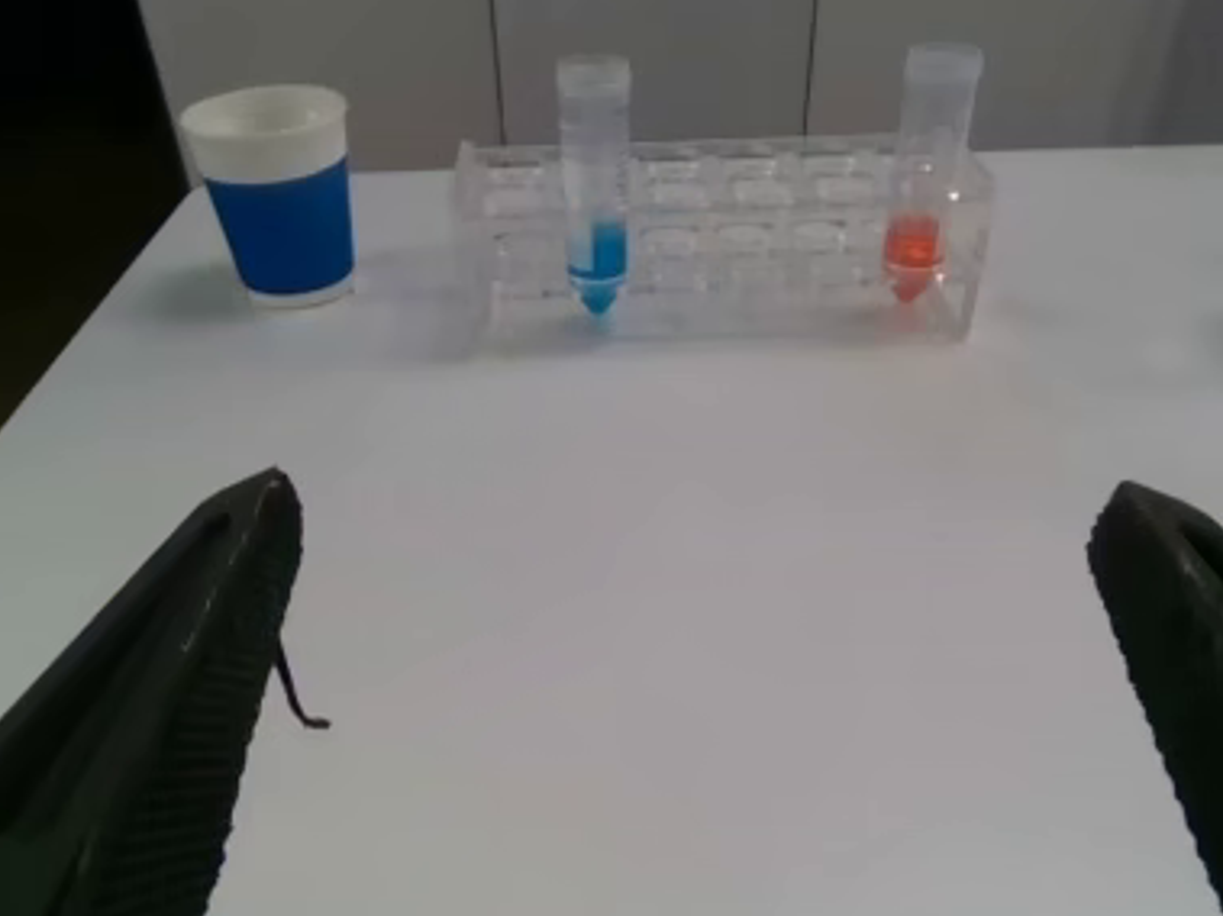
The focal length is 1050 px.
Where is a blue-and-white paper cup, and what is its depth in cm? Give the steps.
Position in the image: (288, 233)
Endpoints: (263, 89), (273, 305)
Apparent size = sqrt((273 - 263)^2 + (305 - 89)^2) = 216 px
Real size ≈ 10.7 cm
Depth = focal length * real size / apparent size = 1050 * 10.7 / 216 = 52.0 cm
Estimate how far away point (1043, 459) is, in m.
0.413
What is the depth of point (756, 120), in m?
1.366
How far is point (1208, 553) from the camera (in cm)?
10.2
